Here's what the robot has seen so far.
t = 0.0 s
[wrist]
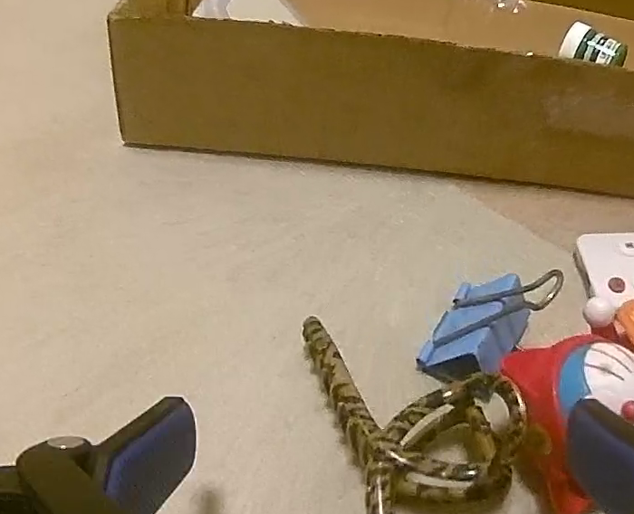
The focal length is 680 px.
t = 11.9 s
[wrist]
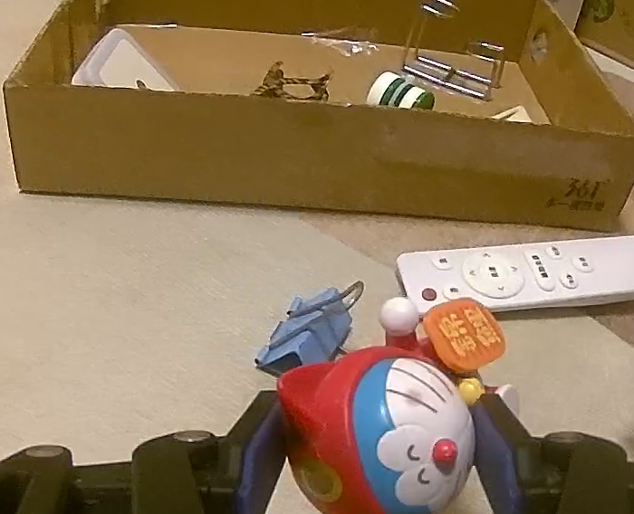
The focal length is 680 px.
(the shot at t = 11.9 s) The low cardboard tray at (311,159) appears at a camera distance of thirteen inches.
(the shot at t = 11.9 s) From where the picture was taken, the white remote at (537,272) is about twelve inches away.
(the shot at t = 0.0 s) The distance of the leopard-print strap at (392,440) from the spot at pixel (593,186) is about seven inches.
